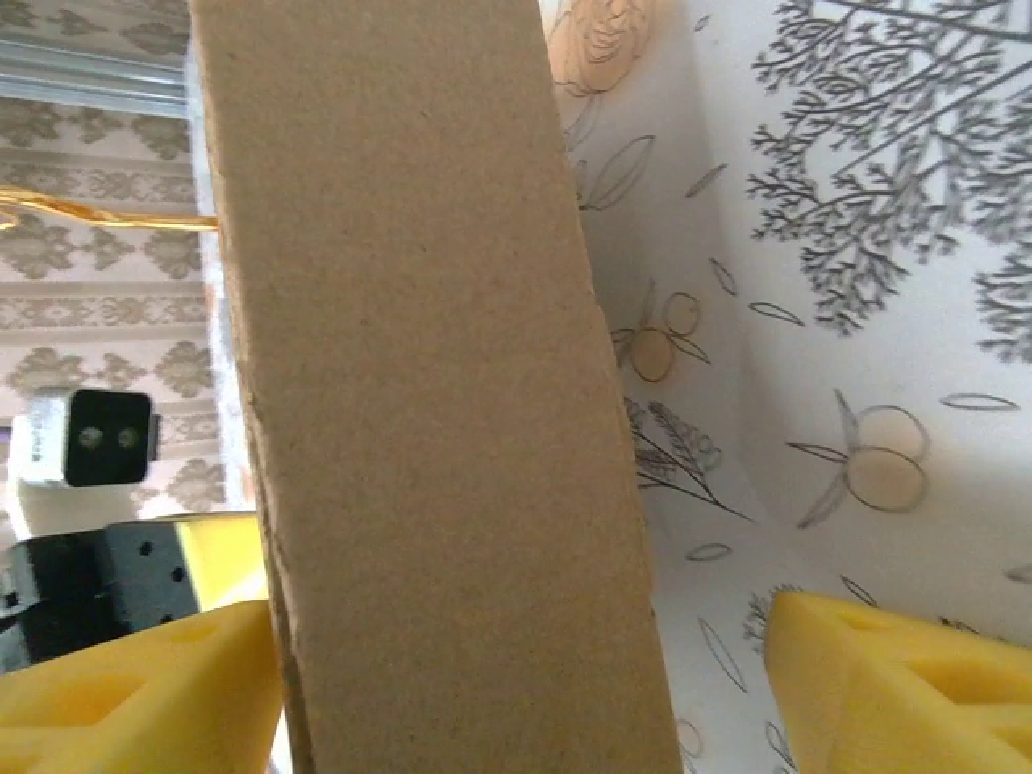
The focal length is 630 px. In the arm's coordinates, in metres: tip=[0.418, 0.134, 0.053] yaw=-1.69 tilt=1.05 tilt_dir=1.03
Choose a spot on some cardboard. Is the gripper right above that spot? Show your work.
Cardboard: at (460, 581)
Going straight down, the gripper lands at: (714, 569)
Error right in the picture ~ 0.014 m, ignoring height (the point only appears left of the landing spot because of the viewpoint)
Error up in the picture ~ 0.016 m
Picture right, in the arm's axes = (cos(yaw), sin(yaw)) = (cos(-1.69), sin(-1.69)) = (-0.119, -0.993)
Picture up, in the arm's axes = (-sin(yaw), cos(yaw)) = (0.993, -0.119)
Move = error right * picture right + error up * picture up = 0.014 * (-0.119, -0.993) + 0.016 * (0.993, -0.119) = (0.014, -0.016) m
New position = tip + move = (0.418, 0.134) + (0.014, -0.016) = (0.432, 0.118) m
Distance to move = sqrt(0.014**2 + (-0.016)**2) = 0.021 m
Lined up (within 0.02 m)? 0.021 >= 0.02, so no
